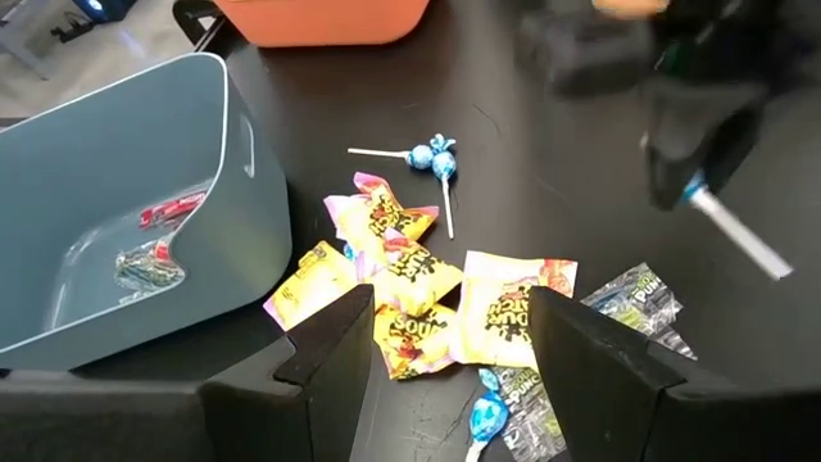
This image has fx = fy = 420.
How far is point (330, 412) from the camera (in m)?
0.070
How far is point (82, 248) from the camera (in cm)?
42.2
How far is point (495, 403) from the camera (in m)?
0.243
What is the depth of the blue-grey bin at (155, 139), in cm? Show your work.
True size: about 20.6 cm
Edges: (78, 99), (165, 332)
Size in pixels = sqrt((165 - 78)^2 + (332 - 99)^2) = 249 px
Distance from the camera = focal length * true size / size in pixels = 420 * 20.6 / 249 = 34.7 cm
